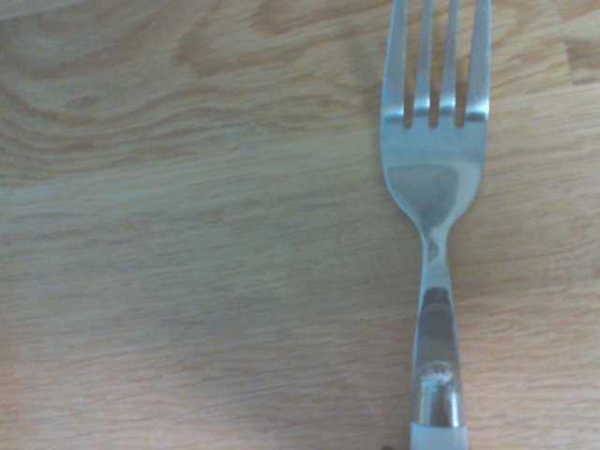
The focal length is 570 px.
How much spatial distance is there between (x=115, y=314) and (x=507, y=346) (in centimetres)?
10.4

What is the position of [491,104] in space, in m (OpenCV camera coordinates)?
(0.050, -0.030, 0.150)

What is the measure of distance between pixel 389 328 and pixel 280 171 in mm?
51

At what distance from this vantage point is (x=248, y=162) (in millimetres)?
156

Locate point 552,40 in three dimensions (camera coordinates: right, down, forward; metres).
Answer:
(0.066, -0.047, 0.150)

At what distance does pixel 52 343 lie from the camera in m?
0.159

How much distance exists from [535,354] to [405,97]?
7.4 cm

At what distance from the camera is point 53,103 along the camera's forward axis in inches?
6.49

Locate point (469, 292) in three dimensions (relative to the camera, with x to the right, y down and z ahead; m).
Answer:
(0.043, 0.018, 0.146)

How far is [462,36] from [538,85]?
0.93 inches

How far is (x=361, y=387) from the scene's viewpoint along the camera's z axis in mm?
147

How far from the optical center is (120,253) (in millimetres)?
159

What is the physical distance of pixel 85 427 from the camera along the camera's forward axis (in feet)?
0.510

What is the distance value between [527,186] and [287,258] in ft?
0.213

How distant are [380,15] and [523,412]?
0.109 m

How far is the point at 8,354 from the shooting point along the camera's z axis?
160mm

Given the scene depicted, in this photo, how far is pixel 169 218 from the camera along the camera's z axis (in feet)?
0.518

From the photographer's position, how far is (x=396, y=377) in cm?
14.6
